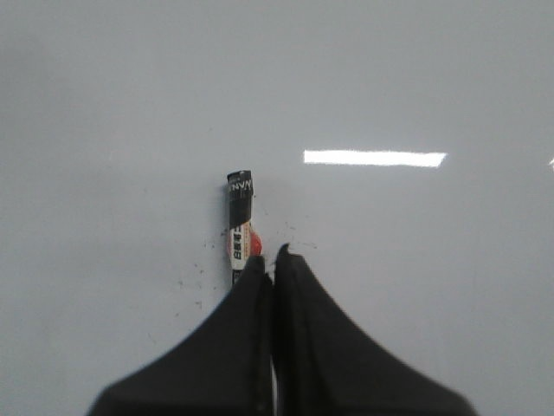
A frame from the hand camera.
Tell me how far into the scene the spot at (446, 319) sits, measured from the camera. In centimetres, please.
37.6 cm
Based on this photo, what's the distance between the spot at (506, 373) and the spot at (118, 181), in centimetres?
37.9 cm
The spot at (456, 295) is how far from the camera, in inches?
14.8 in
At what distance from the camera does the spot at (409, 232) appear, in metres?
0.372 m
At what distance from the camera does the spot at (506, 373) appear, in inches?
14.9 in
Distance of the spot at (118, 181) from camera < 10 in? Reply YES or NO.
NO
